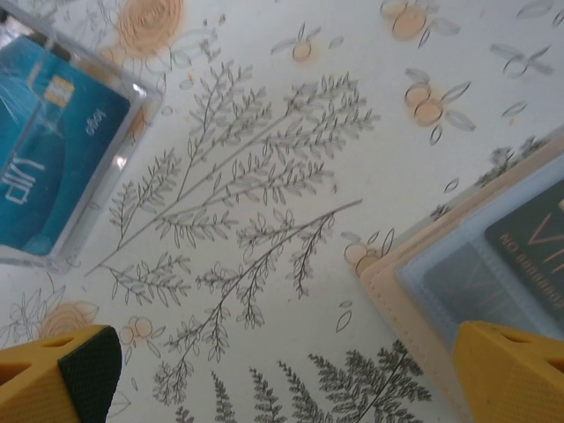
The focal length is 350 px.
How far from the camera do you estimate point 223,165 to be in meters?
0.15

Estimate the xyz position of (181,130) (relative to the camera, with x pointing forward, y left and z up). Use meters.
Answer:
(0.164, 0.046, 0.038)

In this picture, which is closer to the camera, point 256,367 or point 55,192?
point 256,367

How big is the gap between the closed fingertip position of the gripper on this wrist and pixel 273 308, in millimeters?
46

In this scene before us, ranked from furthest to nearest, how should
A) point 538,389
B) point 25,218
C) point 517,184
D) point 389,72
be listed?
1. point 25,218
2. point 389,72
3. point 517,184
4. point 538,389

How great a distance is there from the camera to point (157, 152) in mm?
167

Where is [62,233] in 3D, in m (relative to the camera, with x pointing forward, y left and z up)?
(0.170, 0.107, -0.011)

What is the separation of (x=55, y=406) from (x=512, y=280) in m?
0.12

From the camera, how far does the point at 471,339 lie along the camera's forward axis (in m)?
0.09

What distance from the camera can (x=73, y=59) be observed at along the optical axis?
149 millimetres

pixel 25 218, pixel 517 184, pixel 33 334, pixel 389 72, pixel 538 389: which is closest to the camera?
pixel 538 389

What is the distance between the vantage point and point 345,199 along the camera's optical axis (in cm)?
13.5

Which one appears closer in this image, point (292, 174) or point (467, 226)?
point (467, 226)

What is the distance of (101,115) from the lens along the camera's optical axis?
0.521 ft

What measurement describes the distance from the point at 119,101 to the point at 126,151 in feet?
0.08

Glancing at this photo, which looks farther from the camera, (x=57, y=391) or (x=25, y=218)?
(x=25, y=218)

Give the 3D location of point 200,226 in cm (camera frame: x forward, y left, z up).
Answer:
(15.5, 3.5, -0.6)

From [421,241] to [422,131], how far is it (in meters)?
0.04

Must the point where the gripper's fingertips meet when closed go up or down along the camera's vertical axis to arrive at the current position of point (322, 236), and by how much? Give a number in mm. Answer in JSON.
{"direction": "up", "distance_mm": 25}

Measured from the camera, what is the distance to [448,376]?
11.5 cm

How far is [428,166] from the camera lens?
0.13 metres

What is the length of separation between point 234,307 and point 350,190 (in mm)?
67

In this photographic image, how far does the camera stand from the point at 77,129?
0.16 metres

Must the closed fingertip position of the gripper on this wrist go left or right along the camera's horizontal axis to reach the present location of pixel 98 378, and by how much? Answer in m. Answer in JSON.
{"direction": "left", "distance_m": 0.046}

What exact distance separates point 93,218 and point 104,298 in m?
0.04

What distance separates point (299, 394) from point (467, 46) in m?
0.14

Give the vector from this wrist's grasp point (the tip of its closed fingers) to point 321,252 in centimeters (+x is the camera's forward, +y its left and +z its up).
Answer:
(4.2, -1.5, 1.9)
